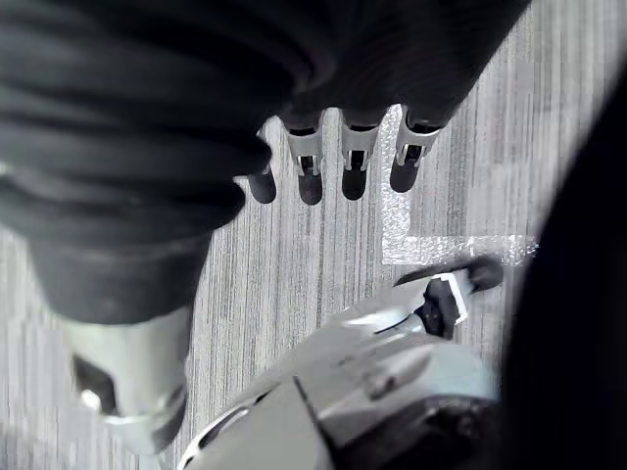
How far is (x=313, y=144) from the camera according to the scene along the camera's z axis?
0.148 meters

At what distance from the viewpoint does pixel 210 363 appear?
0.738 m

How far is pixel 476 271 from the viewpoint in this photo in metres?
0.495

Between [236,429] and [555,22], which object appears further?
[555,22]

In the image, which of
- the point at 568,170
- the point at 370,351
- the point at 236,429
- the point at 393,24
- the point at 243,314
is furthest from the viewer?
the point at 243,314

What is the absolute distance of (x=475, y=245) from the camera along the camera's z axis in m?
0.527

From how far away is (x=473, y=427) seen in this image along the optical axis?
77mm

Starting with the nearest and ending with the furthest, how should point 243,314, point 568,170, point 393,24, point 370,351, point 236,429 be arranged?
point 393,24 → point 236,429 → point 370,351 → point 568,170 → point 243,314

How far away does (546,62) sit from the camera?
497mm

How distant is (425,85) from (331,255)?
1.774ft

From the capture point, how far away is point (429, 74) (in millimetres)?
78

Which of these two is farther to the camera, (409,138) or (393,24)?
(409,138)

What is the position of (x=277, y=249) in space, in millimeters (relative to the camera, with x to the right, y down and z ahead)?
(-67, 5, 671)

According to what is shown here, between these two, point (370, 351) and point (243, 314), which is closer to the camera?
point (370, 351)

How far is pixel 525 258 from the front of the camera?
496 mm

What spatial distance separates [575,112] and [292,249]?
0.553 m

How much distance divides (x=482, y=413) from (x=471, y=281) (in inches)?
16.93

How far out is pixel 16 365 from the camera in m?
1.122

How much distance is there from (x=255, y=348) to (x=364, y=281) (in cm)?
30.4

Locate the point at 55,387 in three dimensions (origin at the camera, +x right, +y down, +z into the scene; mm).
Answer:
(-871, 486, 1008)

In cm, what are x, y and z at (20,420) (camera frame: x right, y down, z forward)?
(-109.9, 66.5, 109.7)

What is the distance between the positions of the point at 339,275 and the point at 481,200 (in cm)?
29.4

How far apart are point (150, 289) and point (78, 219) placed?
1.8 centimetres
